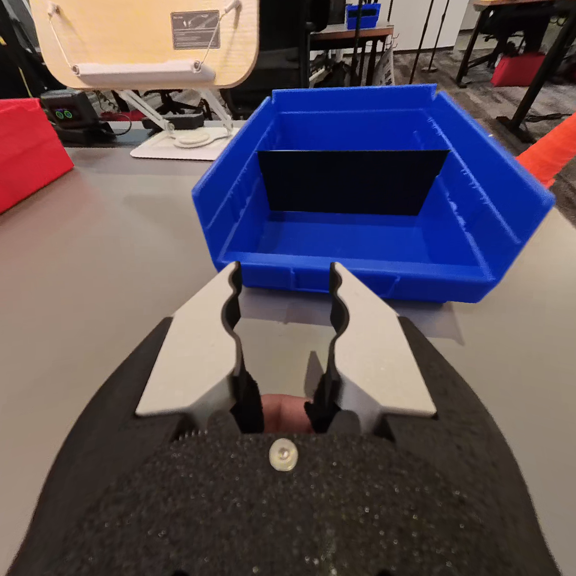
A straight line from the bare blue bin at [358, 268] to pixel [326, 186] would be 14.7cm long.
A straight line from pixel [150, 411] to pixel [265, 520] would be 3.8cm long.
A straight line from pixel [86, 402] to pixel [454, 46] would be 735.2cm long.
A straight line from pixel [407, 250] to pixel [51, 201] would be 52.6cm long.
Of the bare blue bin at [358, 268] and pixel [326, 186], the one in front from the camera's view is the bare blue bin at [358, 268].
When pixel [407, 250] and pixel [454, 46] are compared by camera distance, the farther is pixel [454, 46].
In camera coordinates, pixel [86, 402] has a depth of 17.7cm.
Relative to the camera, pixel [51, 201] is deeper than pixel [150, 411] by 32.1cm.
